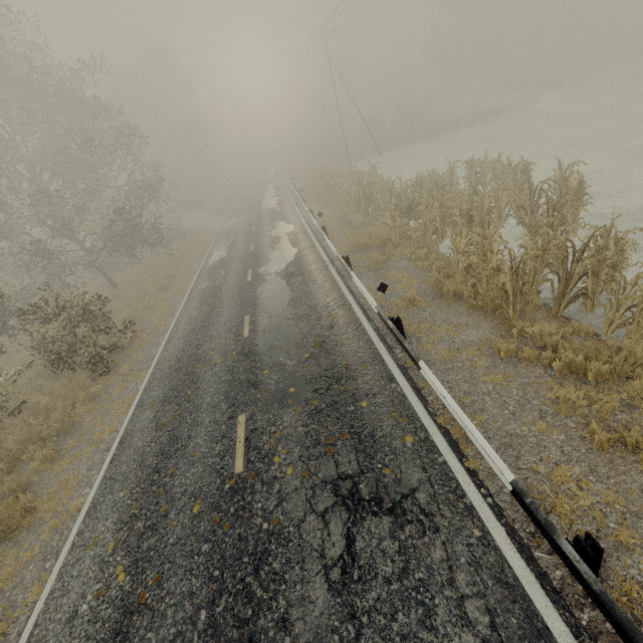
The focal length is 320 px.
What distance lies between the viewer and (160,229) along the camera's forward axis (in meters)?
20.6

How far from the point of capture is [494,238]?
8625 mm

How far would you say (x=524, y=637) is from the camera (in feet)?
10.9

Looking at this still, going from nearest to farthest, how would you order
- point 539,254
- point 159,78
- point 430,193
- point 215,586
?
point 215,586 → point 539,254 → point 430,193 → point 159,78

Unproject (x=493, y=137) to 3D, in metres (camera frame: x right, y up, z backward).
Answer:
(14.24, 15.23, -26.56)

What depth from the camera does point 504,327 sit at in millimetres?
7387

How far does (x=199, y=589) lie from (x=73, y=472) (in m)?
5.77

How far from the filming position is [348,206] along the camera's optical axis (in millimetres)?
21109

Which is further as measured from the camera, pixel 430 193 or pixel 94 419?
pixel 430 193

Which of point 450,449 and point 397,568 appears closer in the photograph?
point 397,568

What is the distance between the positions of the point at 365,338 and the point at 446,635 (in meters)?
5.83

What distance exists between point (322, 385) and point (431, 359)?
257 cm

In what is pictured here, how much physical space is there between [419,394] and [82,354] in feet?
46.2

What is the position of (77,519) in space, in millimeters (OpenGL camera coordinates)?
(-5041, -4106, -6652)

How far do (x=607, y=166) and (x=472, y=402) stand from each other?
15.2 meters

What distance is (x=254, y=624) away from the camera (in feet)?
13.4

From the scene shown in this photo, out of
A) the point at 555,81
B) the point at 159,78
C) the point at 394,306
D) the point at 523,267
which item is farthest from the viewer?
the point at 159,78

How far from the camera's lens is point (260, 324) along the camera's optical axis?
1093cm

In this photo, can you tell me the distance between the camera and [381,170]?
3116cm

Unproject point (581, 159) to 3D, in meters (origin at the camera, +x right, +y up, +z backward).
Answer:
(12.89, 8.05, -15.95)
